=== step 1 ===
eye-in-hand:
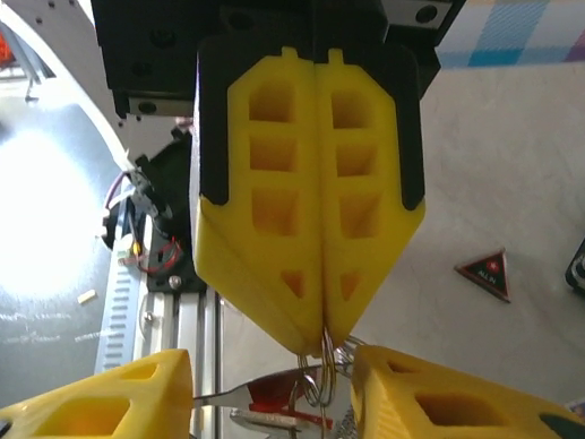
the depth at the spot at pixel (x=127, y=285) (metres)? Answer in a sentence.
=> By my estimate, the spot at pixel (x=127, y=285) is 0.523 metres from the camera.
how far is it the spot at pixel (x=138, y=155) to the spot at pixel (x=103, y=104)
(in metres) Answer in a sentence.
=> A string stretched from the spot at pixel (x=138, y=155) to the spot at pixel (x=103, y=104) would measure 0.057 metres.
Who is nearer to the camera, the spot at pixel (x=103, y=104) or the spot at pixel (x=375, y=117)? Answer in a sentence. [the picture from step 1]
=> Between the spot at pixel (x=103, y=104) and the spot at pixel (x=375, y=117), the one closer to the camera is the spot at pixel (x=375, y=117).
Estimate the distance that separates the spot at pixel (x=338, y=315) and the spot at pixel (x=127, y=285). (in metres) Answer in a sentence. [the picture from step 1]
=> The spot at pixel (x=338, y=315) and the spot at pixel (x=127, y=285) sit about 0.481 metres from each other.
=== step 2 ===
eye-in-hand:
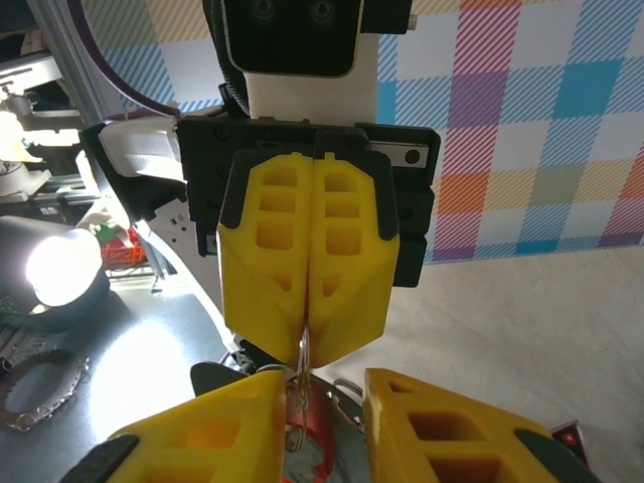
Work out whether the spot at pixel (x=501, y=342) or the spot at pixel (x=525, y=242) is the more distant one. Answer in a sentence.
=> Comparing the spot at pixel (x=525, y=242) and the spot at pixel (x=501, y=342), the more distant object is the spot at pixel (x=525, y=242).
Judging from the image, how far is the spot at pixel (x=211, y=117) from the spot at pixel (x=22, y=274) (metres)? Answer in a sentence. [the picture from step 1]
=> The spot at pixel (x=22, y=274) lies at a distance from the spot at pixel (x=211, y=117) of about 0.546 metres.
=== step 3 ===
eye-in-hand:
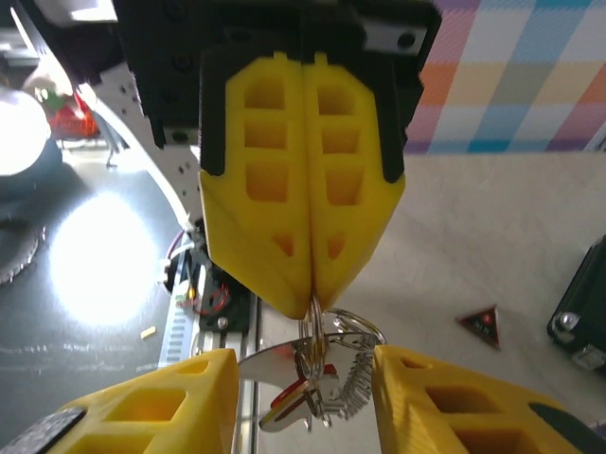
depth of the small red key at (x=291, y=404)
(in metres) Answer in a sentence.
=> The small red key at (x=291, y=404) sits 0.102 metres from the camera.
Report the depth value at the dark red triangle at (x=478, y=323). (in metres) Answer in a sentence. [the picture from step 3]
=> The depth of the dark red triangle at (x=478, y=323) is 0.525 metres.
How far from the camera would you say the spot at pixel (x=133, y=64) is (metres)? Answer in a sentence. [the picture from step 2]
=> By my estimate, the spot at pixel (x=133, y=64) is 0.595 metres from the camera.
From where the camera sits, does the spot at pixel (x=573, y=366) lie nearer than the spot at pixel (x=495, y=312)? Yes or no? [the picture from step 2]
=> yes
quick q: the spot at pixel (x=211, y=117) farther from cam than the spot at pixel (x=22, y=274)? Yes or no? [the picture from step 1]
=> no
